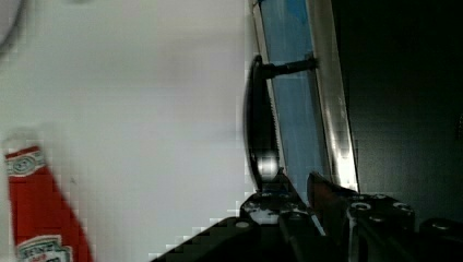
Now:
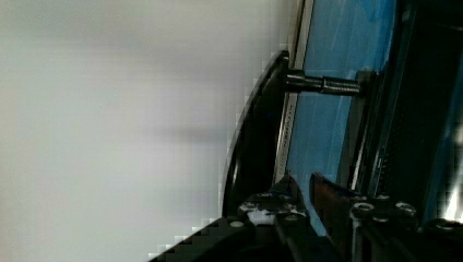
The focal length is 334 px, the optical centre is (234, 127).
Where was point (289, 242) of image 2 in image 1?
on the gripper
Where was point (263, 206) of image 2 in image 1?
on the gripper
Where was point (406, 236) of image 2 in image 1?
on the gripper
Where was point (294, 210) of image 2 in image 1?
on the gripper
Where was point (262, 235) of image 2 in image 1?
on the gripper
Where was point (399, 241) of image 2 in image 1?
on the gripper
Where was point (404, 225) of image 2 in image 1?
on the gripper
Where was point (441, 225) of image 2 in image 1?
on the gripper
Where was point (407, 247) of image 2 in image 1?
on the gripper
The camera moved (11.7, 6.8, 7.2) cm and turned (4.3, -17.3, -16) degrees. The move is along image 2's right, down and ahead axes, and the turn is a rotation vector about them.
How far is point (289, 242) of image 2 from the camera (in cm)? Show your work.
Match in image 1: it moves with the camera, so can't triangulate
Depth by eye ≈ 8.6 cm
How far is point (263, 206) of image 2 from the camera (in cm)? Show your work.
Match in image 1: it moves with the camera, so can't triangulate
Depth by eye ≈ 12.0 cm
